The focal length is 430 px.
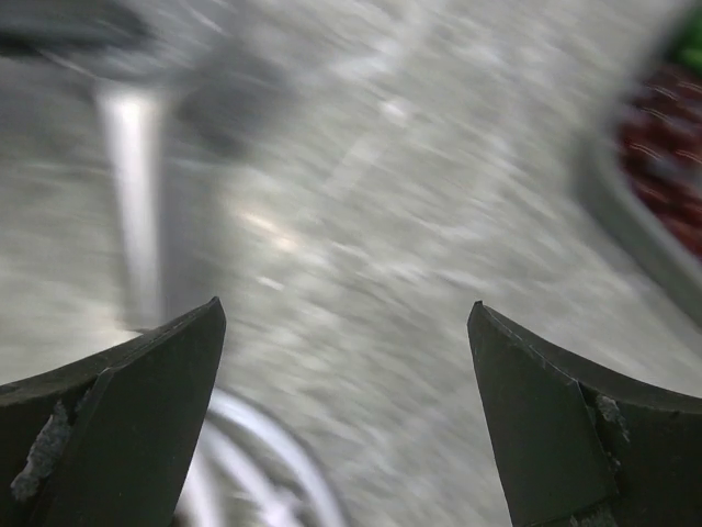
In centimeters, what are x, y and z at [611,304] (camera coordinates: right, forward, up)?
(20.0, 33.9, -3.4)

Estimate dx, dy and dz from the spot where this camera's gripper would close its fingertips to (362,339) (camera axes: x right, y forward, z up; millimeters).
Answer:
(8, 160, -38)

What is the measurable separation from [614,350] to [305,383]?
240 mm

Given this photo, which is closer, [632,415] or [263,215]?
[632,415]

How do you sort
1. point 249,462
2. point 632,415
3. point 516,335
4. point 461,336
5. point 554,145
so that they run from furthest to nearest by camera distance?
point 554,145, point 461,336, point 249,462, point 516,335, point 632,415

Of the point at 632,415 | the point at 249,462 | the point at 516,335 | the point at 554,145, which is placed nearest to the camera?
the point at 632,415

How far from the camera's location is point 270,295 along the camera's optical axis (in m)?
0.304

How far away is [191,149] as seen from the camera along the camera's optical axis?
0.309 m

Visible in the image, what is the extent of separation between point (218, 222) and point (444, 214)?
166 mm

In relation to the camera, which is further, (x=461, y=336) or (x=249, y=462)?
(x=461, y=336)

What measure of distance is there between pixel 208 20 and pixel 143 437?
322 mm

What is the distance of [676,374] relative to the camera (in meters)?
0.339

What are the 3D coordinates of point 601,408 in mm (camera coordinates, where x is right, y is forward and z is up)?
(38, 67, -23)

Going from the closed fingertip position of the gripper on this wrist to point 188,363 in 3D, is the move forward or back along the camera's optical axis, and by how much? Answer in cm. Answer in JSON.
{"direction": "back", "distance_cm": 2.9}

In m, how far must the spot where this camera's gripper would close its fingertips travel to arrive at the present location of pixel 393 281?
0.171

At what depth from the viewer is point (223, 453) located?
11.33 inches

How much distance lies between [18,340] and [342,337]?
0.700ft

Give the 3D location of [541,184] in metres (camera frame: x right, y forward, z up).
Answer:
(0.145, 0.343, 0.061)

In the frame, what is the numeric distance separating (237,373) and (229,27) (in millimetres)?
255

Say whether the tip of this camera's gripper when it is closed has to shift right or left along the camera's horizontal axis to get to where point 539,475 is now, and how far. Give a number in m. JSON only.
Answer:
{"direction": "right", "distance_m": 0.044}

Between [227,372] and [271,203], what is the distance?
122 millimetres

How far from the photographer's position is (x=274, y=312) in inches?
11.94

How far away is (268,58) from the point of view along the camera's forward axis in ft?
1.063

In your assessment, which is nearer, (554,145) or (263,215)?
(263,215)

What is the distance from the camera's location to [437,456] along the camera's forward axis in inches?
12.08

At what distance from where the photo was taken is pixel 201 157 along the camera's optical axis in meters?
0.309

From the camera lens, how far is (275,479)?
11.43 inches
